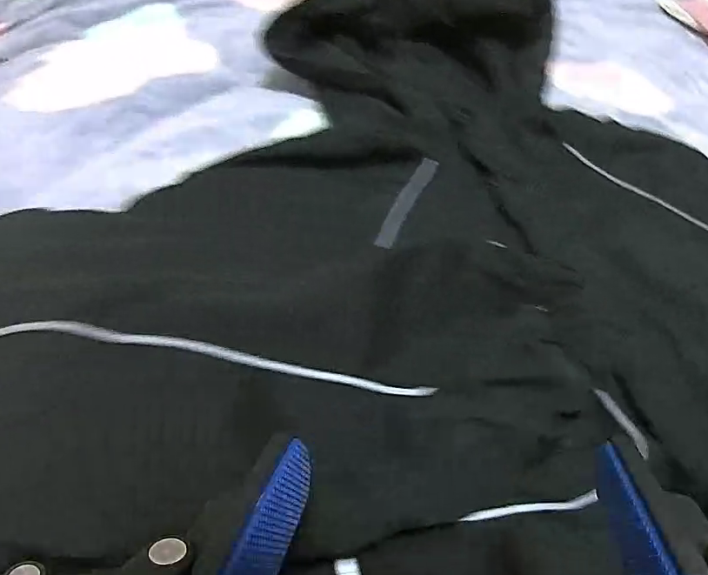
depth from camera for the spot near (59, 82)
~0.480 m.
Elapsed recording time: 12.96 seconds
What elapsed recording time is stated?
The stated elapsed recording time is 12.96 seconds.
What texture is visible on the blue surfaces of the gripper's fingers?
The blue surfaces have a fine, ridged, grid-like texture.
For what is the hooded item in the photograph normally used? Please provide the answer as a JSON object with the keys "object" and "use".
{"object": "hooded garment", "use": "worn on the upper body for warmth and covering"}
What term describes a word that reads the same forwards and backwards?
Such a word is called a palindrome.
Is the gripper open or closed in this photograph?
The gripper is open.
